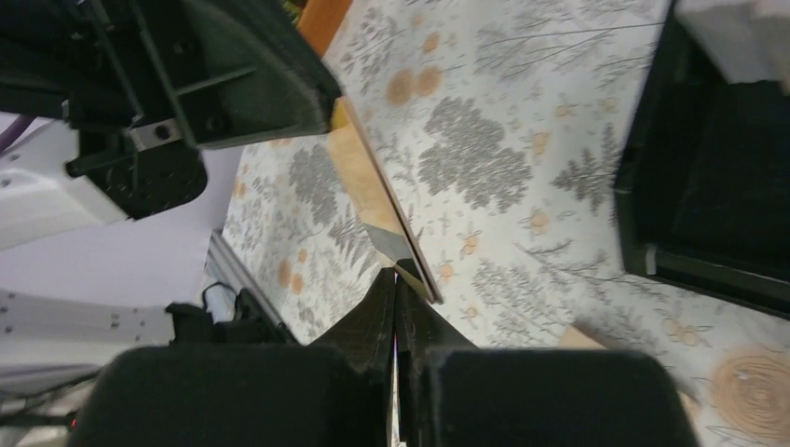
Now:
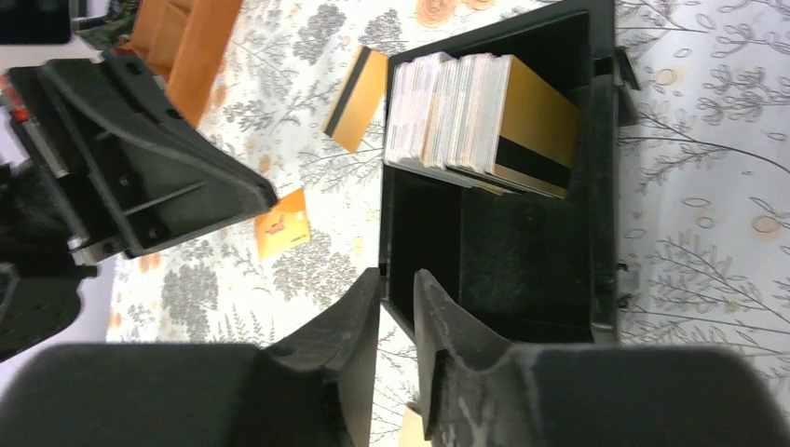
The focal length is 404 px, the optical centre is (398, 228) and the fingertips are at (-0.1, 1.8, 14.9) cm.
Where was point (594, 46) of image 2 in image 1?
out of view
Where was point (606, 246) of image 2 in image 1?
out of view
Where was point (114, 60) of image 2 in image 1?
out of view
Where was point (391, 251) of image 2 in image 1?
[647, 135]
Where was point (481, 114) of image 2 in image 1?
out of view
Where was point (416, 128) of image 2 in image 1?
out of view
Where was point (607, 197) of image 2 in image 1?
out of view
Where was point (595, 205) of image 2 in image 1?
out of view
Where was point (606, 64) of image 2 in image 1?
out of view
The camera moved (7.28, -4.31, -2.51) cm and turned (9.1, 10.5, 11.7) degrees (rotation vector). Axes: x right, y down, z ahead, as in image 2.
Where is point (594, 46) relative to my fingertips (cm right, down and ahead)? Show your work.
In image 1: out of view, so can't triangulate
Depth ~ 16.7 cm
Right of the camera = (x - centre x) * depth / focal length = (594 - 398) * 16.7 / 404 = 8.1 cm
Down from the camera = (y - centre y) * depth / focal length = (46 - 228) * 16.7 / 404 = -7.5 cm
Offset = (right, down, depth) - fingertips = (8.1, -7.5, 16.7) - (-0.1, 1.8, 14.9) = (8.2, -9.3, 1.8) cm
Would the fingertips close on that exact spot? no
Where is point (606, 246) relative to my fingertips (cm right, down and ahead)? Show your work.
In image 1: out of view, so can't triangulate
Depth ~ 16.0 cm
Right of the camera = (x - centre x) * depth / focal length = (606 - 398) * 16.0 / 404 = 8.2 cm
Down from the camera = (y - centre y) * depth / focal length = (246 - 228) * 16.0 / 404 = 0.7 cm
Offset = (right, down, depth) - fingertips = (8.2, 0.7, 16.0) - (-0.1, 1.8, 14.9) = (8.3, -1.1, 1.1) cm
Would the fingertips close on that exact spot? no
